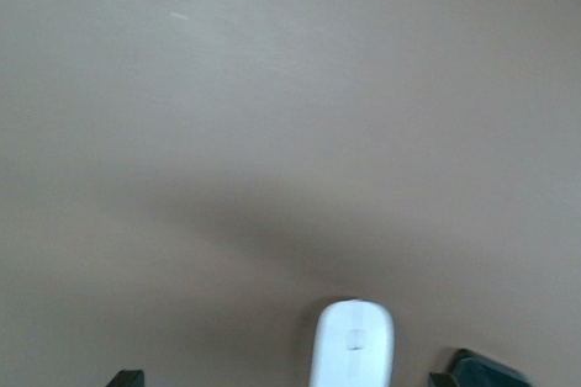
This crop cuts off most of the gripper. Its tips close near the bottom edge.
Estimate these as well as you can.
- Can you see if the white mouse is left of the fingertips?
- Nope
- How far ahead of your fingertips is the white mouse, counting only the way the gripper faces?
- 20.5 cm in the pointing direction.
